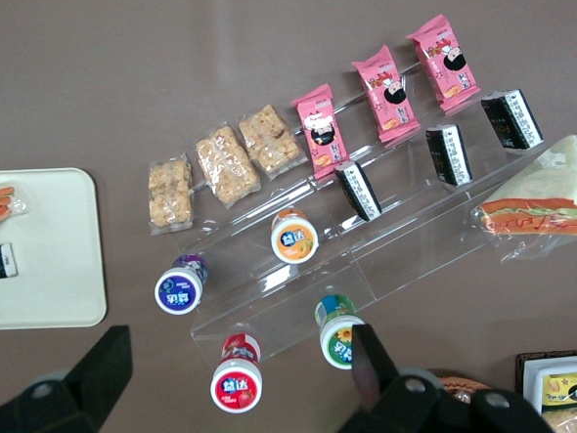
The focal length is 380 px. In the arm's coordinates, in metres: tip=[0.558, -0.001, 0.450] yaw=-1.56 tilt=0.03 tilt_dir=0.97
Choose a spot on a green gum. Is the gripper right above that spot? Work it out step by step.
Green gum: pixel (341, 331)
Spot straight below the gripper: (270, 200)
Offset right in the picture ~ 0.078 m
Offset up in the picture ~ -0.116 m
Picture right, in the arm's axes = (cos(yaw), sin(yaw)) = (cos(-1.56), sin(-1.56)) = (0.011, -1.000)
Picture up, in the arm's axes = (-sin(yaw), cos(yaw)) = (1.000, 0.011)
Move = offset right * picture right + offset up * picture up = 0.078 * (0.011, -1.000) + (-0.116) * (1.000, 0.011) = (-0.115, -0.079) m
Target = tip + move = (0.558, -0.001) + (-0.115, -0.079) = (0.443, -0.080) m
Distance to move = sqrt((-0.115)**2 + (-0.079)**2) = 0.140 m
Lined up (within 0.02 m)? 0.140 >= 0.02, so no
